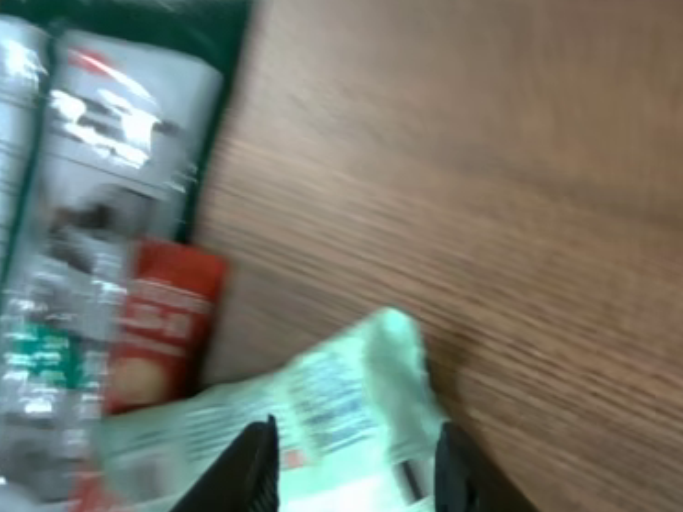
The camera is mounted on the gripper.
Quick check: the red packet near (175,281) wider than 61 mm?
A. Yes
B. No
B. No
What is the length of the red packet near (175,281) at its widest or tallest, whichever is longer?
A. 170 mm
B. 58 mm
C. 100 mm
B. 58 mm
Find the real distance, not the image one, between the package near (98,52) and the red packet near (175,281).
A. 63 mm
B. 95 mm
B. 95 mm
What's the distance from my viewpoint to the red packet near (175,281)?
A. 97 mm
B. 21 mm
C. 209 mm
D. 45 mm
C. 209 mm
